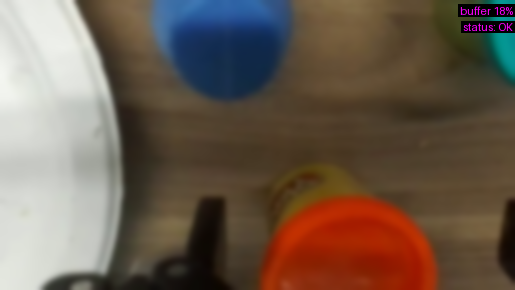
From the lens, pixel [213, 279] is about 11.4 centimetres away.
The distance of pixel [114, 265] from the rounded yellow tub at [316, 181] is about 8.6 centimetres.
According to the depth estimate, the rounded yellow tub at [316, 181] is 18.0 centimetres from the camera.
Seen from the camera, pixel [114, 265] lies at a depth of 20.9 centimetres.
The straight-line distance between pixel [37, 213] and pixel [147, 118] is 5.2 centimetres.
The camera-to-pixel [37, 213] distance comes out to 19.7 centimetres.
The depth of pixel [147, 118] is 19.3 centimetres.
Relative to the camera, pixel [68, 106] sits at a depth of 16.7 centimetres.
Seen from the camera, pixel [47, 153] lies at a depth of 19.0 centimetres.
